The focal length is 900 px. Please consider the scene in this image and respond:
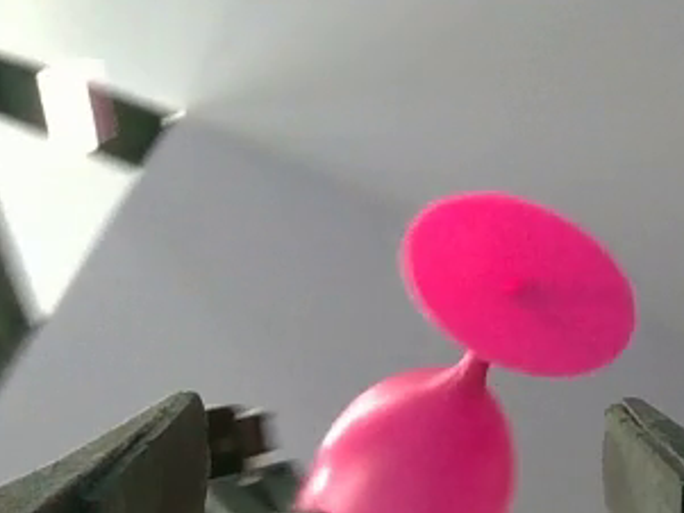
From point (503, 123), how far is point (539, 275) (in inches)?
25.70

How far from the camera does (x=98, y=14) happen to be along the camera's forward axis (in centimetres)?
99.4

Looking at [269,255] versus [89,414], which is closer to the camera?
[89,414]

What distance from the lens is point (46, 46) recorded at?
1.094 meters

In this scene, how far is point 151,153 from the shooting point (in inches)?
42.90

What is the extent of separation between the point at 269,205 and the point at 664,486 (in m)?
0.954

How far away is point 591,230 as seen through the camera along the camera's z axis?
946 mm

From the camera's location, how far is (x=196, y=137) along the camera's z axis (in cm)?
108.2

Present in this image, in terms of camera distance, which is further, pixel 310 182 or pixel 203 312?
pixel 310 182

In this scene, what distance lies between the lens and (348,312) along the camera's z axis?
1.001 metres

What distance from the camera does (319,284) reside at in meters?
1.012

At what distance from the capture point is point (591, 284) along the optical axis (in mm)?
235

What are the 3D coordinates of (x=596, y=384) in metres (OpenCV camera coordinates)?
(0.289, 0.146, 0.987)

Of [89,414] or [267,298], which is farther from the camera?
[267,298]

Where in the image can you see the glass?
(419,484)

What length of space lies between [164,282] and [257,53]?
10.45 inches

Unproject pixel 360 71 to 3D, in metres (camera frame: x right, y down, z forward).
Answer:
(0.019, -0.181, 0.893)

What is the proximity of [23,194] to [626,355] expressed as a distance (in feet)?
2.916
